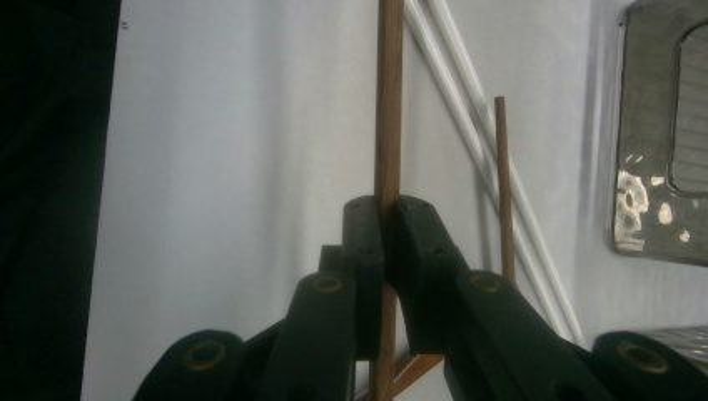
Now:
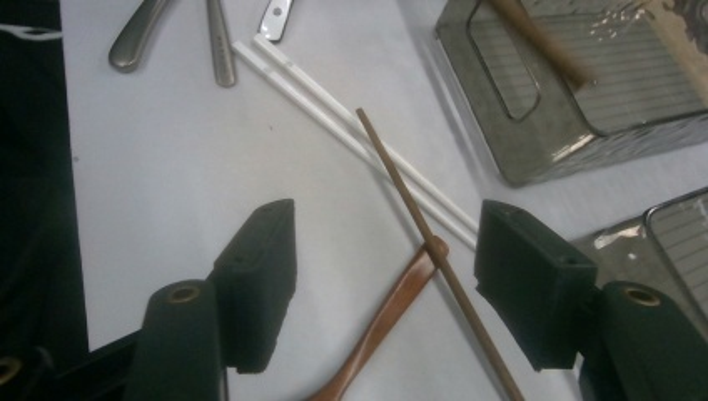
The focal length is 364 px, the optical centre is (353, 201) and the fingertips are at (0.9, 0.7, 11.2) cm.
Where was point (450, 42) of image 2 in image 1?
[636, 39]
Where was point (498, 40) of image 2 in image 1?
out of view
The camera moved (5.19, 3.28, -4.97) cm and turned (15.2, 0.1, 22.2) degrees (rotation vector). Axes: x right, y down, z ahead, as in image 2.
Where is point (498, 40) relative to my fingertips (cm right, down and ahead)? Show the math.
In image 1: out of view, so can't triangulate
Estimated depth ~ 23.0 cm
Right of the camera = (x - centre x) * depth / focal length = (498 - 353) * 23.0 / 364 = 9.2 cm
Down from the camera = (y - centre y) * depth / focal length = (40 - 201) * 23.0 / 364 = -10.2 cm
From the fingertips = (right, down, depth) - fingertips = (9.2, -10.2, 23.0) - (0.9, 0.7, 11.2) = (8.3, -10.9, 11.8) cm
Would closing now pinch that exact spot? no
